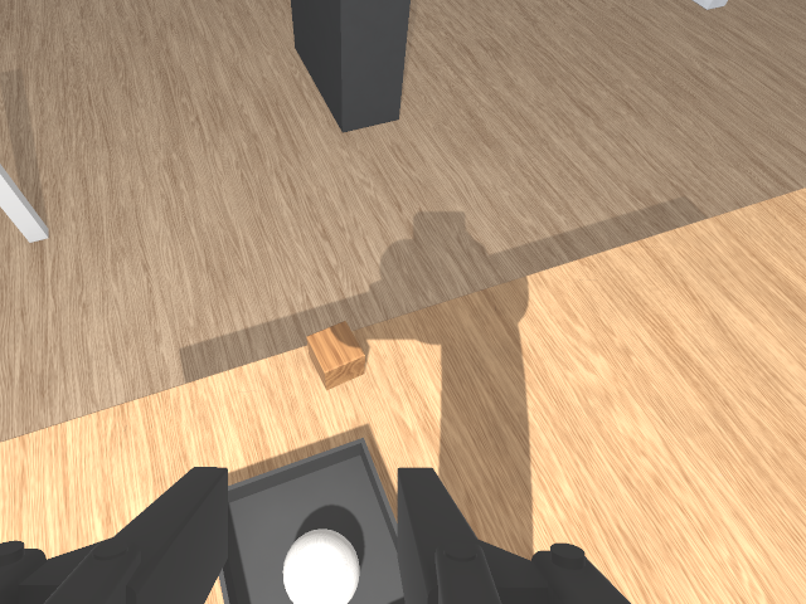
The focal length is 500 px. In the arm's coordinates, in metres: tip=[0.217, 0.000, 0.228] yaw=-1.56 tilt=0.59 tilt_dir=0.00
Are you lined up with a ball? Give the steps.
Ball: at (321, 569)
Spot straight below the gripper: (336, 595)
Error right in the image ≈ -0.011 m
Error up in the image ≈ 0.015 m
Image right, in the arm's axes = (cos(yaw), sin(yaw)) = (cos(-1.56), sin(-1.56)) = (0.011, -1.000)
Image up, in the arm's axes = (-sin(yaw), cos(yaw)) = (1.000, 0.011)
Move = error right * image right + error up * image up = -0.011 * (0.011, -1.000) + 0.015 * (1.000, 0.011) = (0.015, 0.011) m
Goal = tip + move = (0.217, 0.000) + (0.015, 0.011) = (0.232, 0.011) m
Length of the move = sqrt(0.015^2 + 0.011^2) = 0.019 m
Lined up (within 0.02 m)? 0.019 < 0.02, so yes
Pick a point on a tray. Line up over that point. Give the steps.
Tray: at (305, 506)
Spot straight below the gripper: (336, 595)
Error right in the image ≈ -0.029 m
Error up in the image ≈ 0.068 m
Image right, in the arm's axes = (cos(yaw), sin(yaw)) = (cos(-1.56), sin(-1.56)) = (0.011, -1.000)
Image up, in the arm's axes = (-sin(yaw), cos(yaw)) = (1.000, 0.011)
Move = error right * image right + error up * image up = -0.029 * (0.011, -1.000) + 0.068 * (1.000, 0.011) = (0.068, 0.030) m
Goal = tip + move = (0.217, 0.000) + (0.068, 0.030) = (0.285, 0.030) m
Length of the move = sqrt(0.068^2 + 0.030^2) = 0.074 m
Lined up before the move (within 0.02 m)? 0.074 >= 0.02, so no
